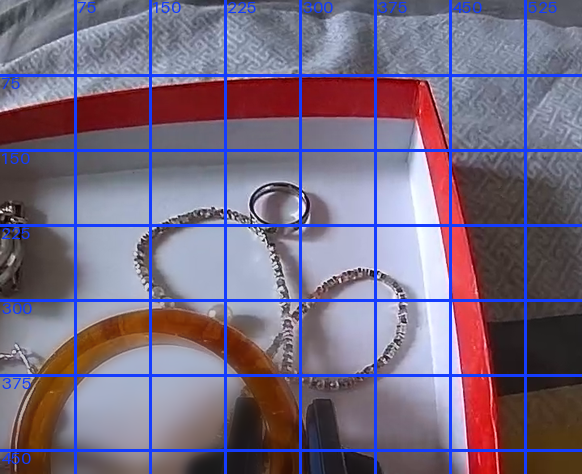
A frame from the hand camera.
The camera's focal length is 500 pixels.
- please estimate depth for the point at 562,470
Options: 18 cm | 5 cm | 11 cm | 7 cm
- 11 cm
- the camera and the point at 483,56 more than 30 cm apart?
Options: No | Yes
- No
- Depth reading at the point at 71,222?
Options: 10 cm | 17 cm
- 17 cm
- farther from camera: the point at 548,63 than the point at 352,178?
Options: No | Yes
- Yes
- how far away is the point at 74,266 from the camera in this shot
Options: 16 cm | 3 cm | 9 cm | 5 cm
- 16 cm
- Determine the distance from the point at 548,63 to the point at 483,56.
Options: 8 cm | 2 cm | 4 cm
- 4 cm
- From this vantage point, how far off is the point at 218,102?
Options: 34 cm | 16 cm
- 16 cm
